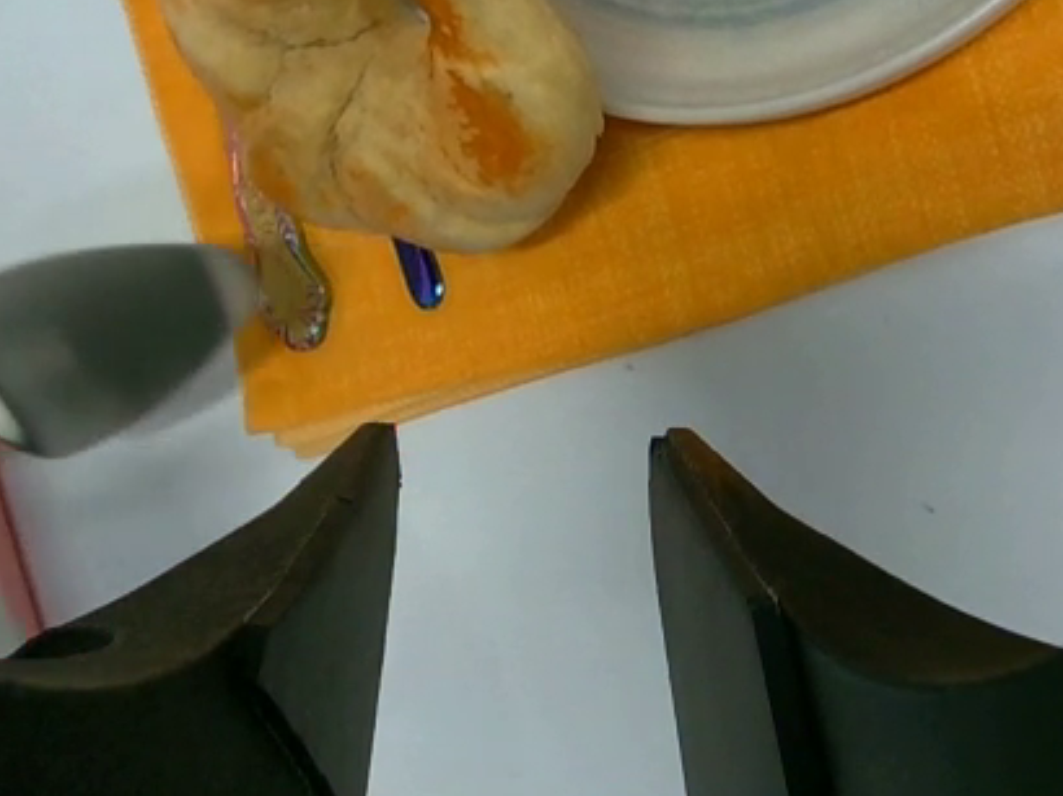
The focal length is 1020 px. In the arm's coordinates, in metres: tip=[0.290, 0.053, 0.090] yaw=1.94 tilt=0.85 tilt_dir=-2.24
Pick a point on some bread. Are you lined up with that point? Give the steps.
Bread: pixel (372, 11)
Spot straight below the gripper: (754, 329)
Gap right in the picture ≈ -0.068 m
Gap up in the picture ≈ 0.071 m
Picture right, in the arm's axes = (cos(yaw), sin(yaw)) = (cos(1.94), sin(1.94)) = (-0.361, 0.933)
Picture up, in the arm's axes = (-sin(yaw), cos(yaw)) = (-0.933, -0.361)
Move = gap right × picture right + gap up × picture up = -0.068 × (-0.361, 0.933) + 0.071 × (-0.933, -0.361) = (-0.042, -0.089) m
New position = tip + move = (0.290, 0.053) + (-0.042, -0.089) = (0.248, -0.036) m
Length of the move = √((-0.042)² + (-0.089)²) = 0.098 m
Lined up (within 0.02 m)? 0.098 ≥ 0.02, so no
